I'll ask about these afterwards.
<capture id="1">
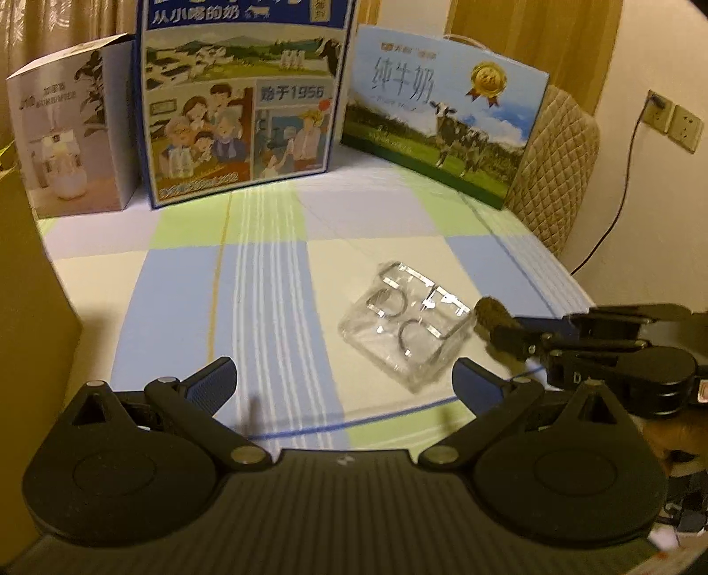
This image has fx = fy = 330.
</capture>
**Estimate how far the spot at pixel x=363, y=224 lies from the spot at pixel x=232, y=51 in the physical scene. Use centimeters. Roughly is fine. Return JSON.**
{"result_cm": 22}

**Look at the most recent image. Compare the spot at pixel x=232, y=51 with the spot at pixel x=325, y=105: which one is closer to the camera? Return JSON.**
{"result": "spot at pixel x=232, y=51"}

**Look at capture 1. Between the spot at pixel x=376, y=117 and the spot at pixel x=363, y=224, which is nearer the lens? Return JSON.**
{"result": "spot at pixel x=363, y=224"}

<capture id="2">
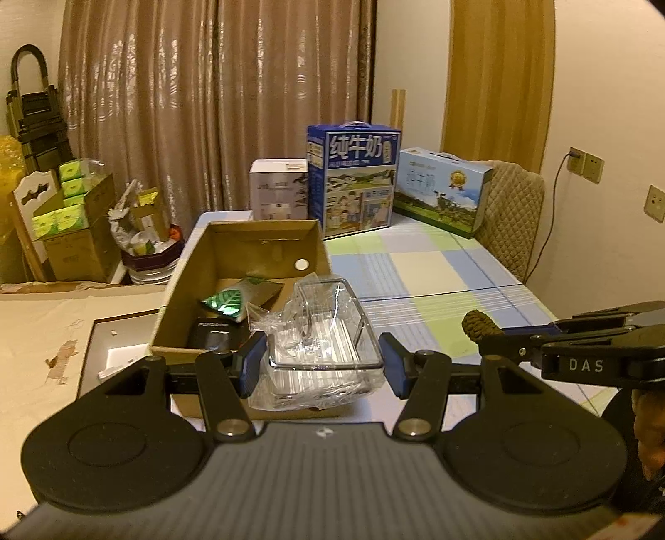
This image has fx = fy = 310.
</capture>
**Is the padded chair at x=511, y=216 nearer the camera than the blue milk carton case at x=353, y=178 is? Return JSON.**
{"result": false}

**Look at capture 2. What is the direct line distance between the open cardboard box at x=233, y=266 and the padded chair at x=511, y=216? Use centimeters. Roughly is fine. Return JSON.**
{"result_cm": 101}

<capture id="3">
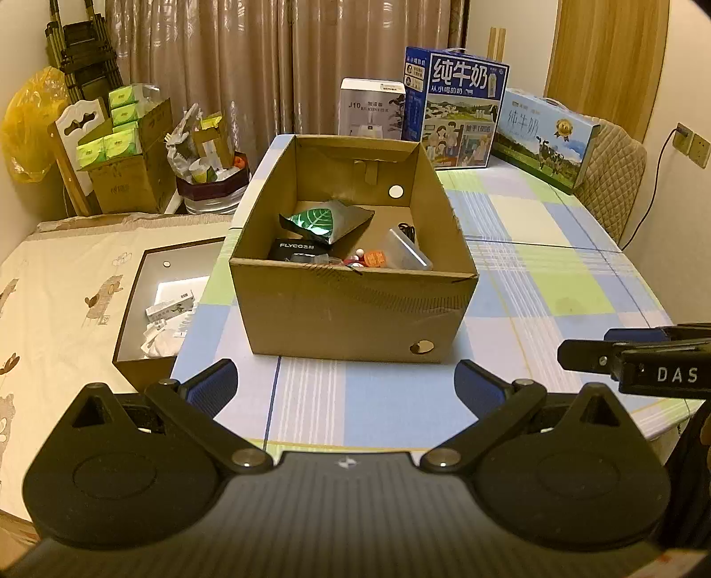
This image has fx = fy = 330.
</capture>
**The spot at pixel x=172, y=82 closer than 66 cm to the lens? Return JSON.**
{"result": false}

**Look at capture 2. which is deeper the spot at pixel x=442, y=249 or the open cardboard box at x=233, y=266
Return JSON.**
{"result": "spot at pixel x=442, y=249"}

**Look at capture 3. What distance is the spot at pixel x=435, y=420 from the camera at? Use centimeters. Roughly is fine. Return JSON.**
{"result_cm": 30}

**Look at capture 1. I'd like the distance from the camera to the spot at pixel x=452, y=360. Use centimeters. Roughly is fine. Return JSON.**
{"result_cm": 22}

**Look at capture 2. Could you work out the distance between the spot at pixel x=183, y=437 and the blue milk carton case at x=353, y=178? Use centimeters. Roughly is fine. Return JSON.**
{"result_cm": 74}

